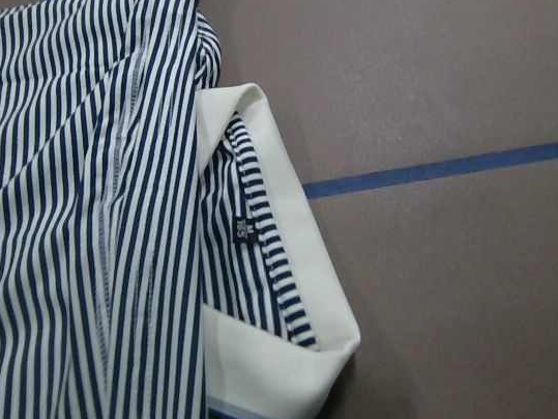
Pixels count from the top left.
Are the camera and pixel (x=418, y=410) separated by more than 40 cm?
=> no
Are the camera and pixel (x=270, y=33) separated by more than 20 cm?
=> yes
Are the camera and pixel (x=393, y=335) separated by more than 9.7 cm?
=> yes
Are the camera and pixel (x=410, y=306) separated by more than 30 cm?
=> no
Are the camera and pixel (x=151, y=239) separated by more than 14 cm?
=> yes
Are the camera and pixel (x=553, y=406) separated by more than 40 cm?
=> no
